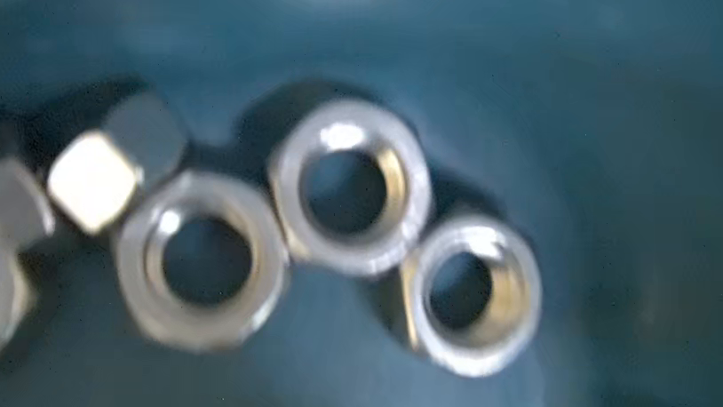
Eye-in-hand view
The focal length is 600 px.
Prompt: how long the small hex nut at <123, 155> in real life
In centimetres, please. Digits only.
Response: 2.0

